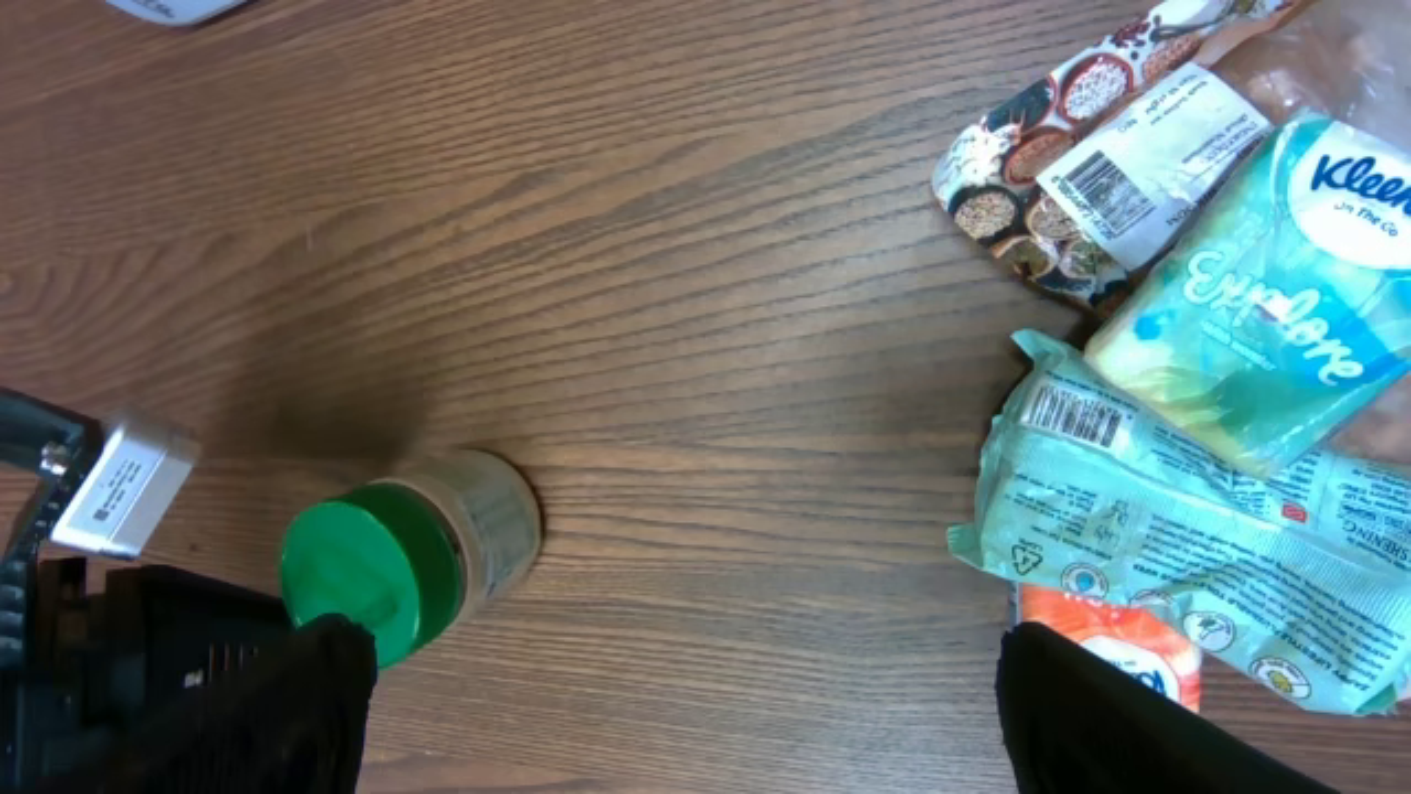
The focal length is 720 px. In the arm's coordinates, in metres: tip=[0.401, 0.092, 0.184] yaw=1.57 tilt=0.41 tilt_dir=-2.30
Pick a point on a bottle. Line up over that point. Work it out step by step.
Bottle: at (408, 550)
Spot straight below the gripper: (853, 410)
Gap right in the image ≈ -0.132 m
Gap up in the image ≈ -0.039 m
Image right, in the arm's axes = (cos(yaw), sin(yaw)) = (cos(1.57), sin(1.57)) = (0.001, 1.000)
Image up, in the arm's axes = (-sin(yaw), cos(yaw)) = (-1.000, 0.001)
Move = gap right * image right + gap up * image up = -0.132 * (0.001, 1.000) + (-0.039) * (-1.000, 0.001) = (0.039, -0.132) m
Target = tip + move = (0.401, 0.092) + (0.039, -0.132) = (0.440, -0.040) m
Distance to move = sqrt(0.039^2 + (-0.132)^2) = 0.138 m
Lined up before the move (within 0.02 m)? 0.138 >= 0.02, so no
